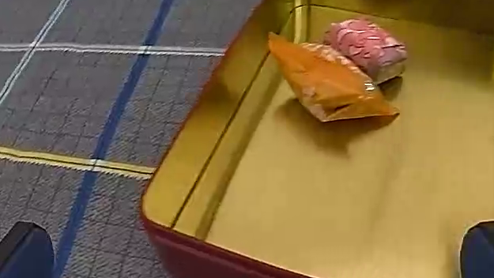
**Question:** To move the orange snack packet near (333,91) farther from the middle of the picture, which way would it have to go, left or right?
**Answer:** right

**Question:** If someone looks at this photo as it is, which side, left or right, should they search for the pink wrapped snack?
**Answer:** right

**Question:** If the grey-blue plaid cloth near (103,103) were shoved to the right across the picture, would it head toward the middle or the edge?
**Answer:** the middle

